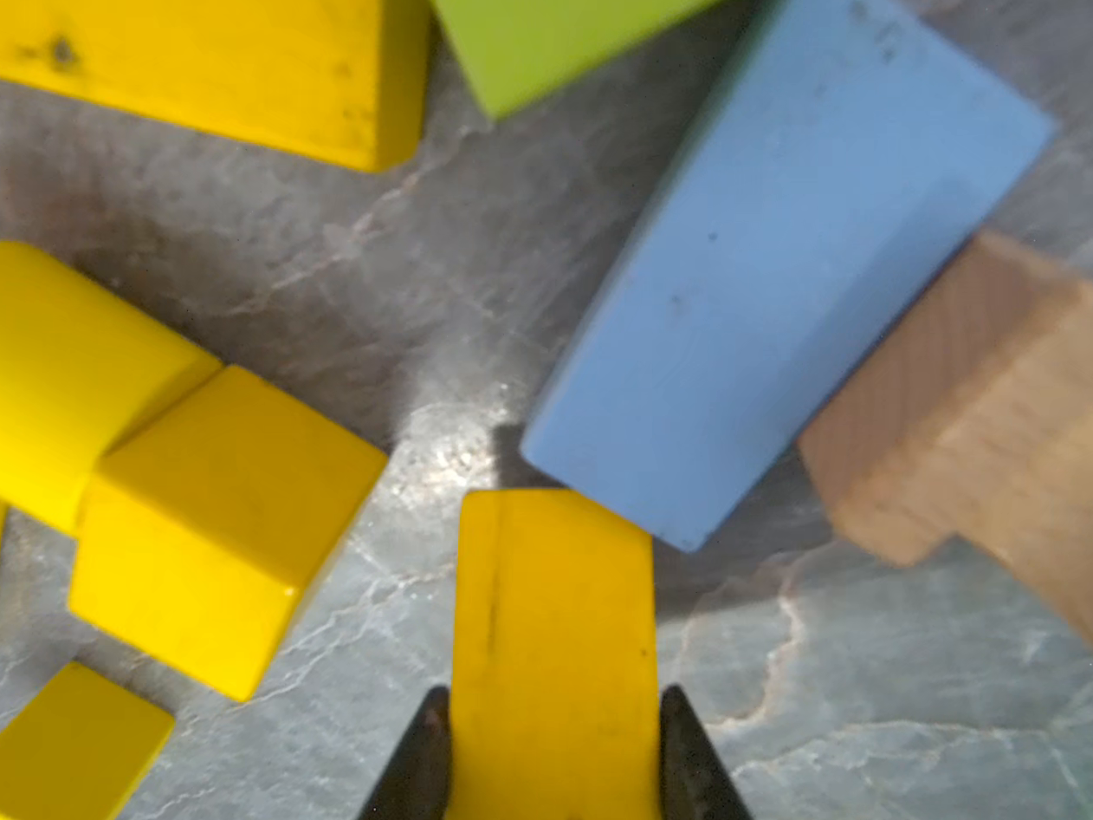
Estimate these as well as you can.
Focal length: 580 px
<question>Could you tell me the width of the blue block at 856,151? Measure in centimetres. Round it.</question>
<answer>3 centimetres</answer>
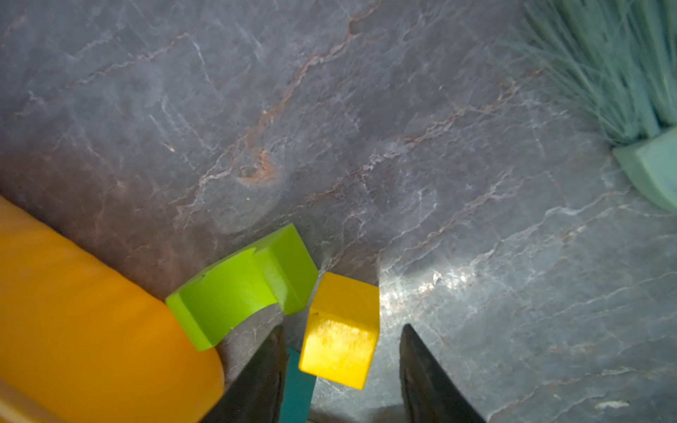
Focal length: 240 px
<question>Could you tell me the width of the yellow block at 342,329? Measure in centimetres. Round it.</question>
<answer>3 centimetres</answer>
